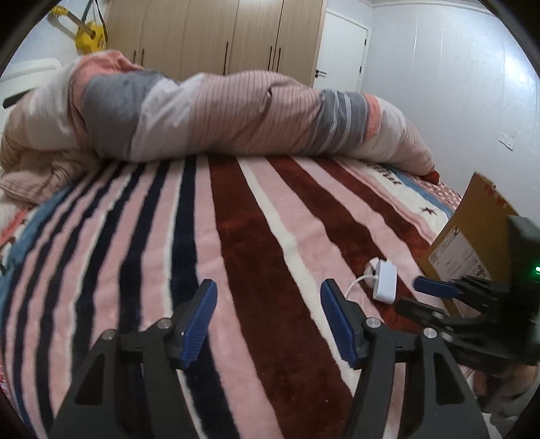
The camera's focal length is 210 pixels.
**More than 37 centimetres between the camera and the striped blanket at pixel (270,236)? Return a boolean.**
False

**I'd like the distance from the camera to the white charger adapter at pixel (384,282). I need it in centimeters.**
21.5 centimetres

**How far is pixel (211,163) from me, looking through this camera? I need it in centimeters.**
48.9 centimetres

